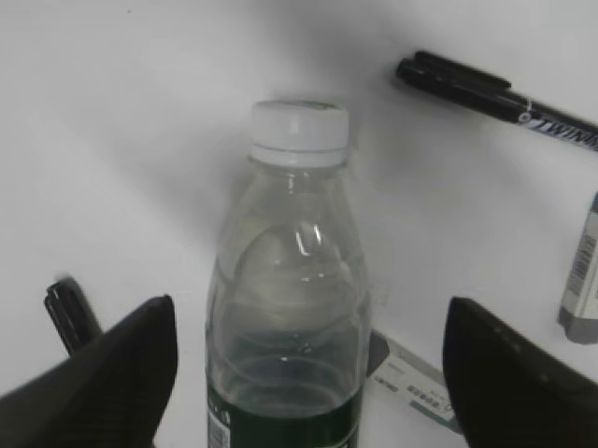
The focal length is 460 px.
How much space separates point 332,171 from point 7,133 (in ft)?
0.41

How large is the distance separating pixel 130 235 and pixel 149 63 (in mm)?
70

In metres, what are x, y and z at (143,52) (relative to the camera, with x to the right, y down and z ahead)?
(-0.058, -0.058, 0.171)

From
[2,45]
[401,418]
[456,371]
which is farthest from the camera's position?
[401,418]

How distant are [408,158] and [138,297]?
12.9 cm

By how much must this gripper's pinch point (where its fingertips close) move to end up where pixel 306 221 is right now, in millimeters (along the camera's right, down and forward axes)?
(1, -26, 73)

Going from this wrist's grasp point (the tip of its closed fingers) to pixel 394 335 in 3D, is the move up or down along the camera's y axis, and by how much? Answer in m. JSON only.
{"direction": "down", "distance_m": 0.026}

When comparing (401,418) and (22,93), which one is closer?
(22,93)

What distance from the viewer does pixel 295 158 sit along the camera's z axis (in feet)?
0.61

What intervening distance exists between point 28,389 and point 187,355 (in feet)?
0.45

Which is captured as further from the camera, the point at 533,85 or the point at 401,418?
the point at 401,418

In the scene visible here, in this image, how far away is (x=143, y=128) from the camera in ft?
0.59

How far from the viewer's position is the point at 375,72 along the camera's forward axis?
17.7 centimetres

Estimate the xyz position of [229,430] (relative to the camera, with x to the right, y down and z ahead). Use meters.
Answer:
(-0.025, 0.080, 0.166)

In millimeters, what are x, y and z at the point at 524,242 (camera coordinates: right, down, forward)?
(97, 15, 200)

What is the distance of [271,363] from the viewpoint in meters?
0.17

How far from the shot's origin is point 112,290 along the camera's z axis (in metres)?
0.20

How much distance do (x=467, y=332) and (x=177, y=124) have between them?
0.423 ft

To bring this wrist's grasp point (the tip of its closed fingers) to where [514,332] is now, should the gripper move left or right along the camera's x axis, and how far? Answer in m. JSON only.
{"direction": "right", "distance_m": 0.042}

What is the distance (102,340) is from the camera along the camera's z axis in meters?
0.10

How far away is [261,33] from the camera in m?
0.17

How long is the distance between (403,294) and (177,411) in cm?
11.9

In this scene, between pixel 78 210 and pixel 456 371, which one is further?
pixel 78 210

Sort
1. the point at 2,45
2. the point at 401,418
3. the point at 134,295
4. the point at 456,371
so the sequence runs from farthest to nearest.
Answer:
the point at 401,418 > the point at 134,295 > the point at 2,45 > the point at 456,371

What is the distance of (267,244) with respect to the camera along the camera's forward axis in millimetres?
195

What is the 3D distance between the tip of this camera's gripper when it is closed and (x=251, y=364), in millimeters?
56

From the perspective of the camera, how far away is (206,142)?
0.596 ft
